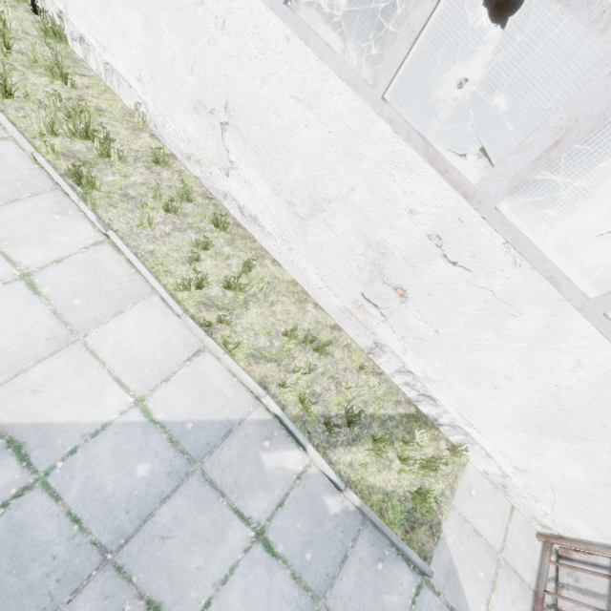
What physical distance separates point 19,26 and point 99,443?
6.92 m

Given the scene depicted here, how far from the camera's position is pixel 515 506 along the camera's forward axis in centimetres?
479

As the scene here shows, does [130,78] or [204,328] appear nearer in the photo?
[204,328]

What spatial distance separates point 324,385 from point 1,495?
3.50 meters

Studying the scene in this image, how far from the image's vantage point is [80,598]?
2680 mm

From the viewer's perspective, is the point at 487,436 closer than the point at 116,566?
No

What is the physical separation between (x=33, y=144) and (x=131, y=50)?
6.37 feet

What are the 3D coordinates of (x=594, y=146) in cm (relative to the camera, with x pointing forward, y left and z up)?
(1031, -975, 537)

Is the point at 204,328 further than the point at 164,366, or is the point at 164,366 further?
the point at 204,328

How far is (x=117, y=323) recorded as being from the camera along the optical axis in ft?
12.2

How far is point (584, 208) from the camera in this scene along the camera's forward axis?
25.8 ft

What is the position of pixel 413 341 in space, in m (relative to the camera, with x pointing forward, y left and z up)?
(4.17, -1.48, -0.49)

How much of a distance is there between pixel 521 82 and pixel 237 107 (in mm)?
6906

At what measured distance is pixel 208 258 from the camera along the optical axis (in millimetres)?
4605

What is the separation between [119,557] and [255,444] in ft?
5.16

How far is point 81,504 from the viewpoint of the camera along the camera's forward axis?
2934 millimetres

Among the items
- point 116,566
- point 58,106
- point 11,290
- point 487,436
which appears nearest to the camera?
point 116,566

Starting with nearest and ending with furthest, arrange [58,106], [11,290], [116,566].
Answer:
[116,566], [11,290], [58,106]

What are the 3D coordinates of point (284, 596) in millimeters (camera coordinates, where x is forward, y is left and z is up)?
(3230, 217, -3074)

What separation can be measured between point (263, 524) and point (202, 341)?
2243 millimetres

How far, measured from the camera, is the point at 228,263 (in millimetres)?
4703

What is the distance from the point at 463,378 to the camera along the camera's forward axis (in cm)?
399

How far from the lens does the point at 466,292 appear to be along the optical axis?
3.29 m
